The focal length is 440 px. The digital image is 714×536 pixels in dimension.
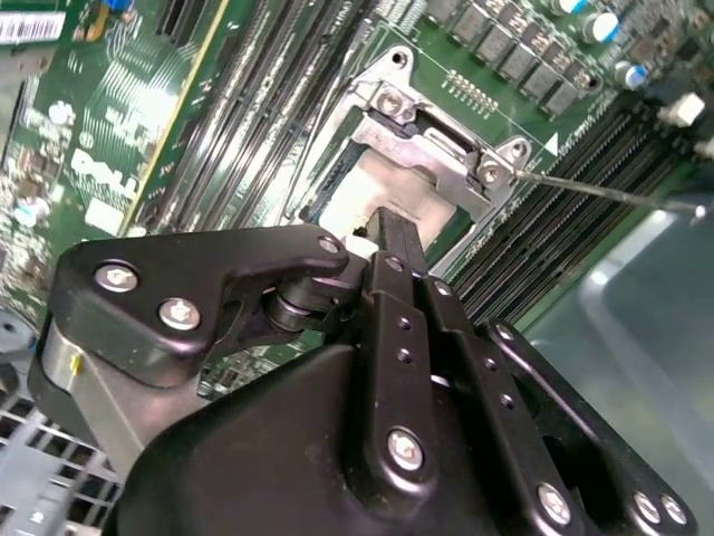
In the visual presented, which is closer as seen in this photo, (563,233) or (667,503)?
(667,503)

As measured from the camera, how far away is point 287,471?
6.2 cm

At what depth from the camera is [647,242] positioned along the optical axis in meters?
0.181

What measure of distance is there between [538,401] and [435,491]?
1.99 inches

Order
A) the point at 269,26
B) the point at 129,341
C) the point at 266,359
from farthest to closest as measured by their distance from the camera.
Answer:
the point at 266,359 > the point at 269,26 > the point at 129,341

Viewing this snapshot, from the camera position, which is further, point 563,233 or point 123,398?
point 563,233

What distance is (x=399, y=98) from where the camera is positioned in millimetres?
154

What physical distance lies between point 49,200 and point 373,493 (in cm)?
18.5

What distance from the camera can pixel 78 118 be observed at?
0.539 feet

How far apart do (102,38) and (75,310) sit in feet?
0.412

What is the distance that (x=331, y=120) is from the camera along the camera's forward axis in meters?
0.162

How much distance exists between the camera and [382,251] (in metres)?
0.132

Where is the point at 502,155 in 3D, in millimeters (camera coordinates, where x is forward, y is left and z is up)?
(168, -56, 41)

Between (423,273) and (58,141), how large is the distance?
0.484 feet

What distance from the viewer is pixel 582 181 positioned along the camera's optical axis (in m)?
0.172

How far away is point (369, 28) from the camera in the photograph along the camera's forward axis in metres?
0.148

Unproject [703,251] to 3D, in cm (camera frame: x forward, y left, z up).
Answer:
(15.8, -12.6, 0.5)

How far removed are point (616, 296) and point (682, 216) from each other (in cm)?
4.0

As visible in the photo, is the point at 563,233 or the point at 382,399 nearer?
the point at 382,399

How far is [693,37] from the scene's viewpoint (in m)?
0.149

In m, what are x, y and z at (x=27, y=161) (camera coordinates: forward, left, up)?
(0.171, 0.128, 0.040)

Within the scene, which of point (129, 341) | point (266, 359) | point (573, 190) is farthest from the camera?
point (266, 359)

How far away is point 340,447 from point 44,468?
0.236 meters
